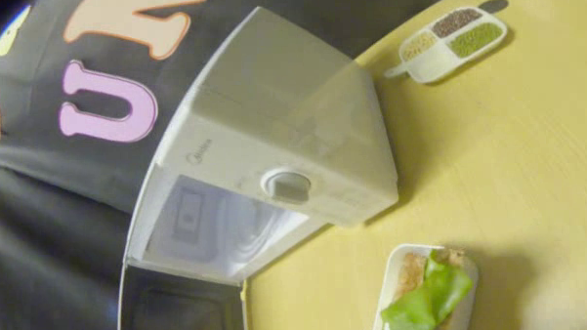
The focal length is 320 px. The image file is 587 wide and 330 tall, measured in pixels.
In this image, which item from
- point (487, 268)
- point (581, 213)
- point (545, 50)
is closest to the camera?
point (581, 213)

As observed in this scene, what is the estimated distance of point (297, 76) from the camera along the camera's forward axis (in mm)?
333

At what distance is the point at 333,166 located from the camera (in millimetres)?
278

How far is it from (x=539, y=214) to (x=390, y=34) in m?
0.503

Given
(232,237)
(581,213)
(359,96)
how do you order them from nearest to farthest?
(581,213) < (359,96) < (232,237)

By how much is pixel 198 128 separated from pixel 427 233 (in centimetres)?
24.0

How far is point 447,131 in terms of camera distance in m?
0.324

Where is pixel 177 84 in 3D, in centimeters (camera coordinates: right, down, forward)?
(-27.0, -21.4, 64.6)

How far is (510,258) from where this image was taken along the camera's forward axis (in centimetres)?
19.7

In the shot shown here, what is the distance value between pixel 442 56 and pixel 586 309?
38.2 centimetres

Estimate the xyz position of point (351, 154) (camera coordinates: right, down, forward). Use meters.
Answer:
(0.055, -0.011, 0.302)

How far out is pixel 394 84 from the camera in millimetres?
458

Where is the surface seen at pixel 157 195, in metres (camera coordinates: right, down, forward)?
(-0.166, 0.029, 0.354)

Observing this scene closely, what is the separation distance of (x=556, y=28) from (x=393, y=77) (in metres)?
0.261

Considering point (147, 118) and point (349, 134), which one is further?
point (147, 118)

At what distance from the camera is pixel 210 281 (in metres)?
0.557

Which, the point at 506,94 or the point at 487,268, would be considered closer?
the point at 487,268

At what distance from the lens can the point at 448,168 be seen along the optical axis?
0.980ft

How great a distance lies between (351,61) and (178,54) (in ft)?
1.175

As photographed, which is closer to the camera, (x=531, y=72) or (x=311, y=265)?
(x=531, y=72)

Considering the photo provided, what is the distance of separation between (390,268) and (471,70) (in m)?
0.291

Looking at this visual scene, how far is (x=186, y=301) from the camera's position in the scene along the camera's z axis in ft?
1.649

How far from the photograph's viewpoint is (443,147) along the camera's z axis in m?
0.318
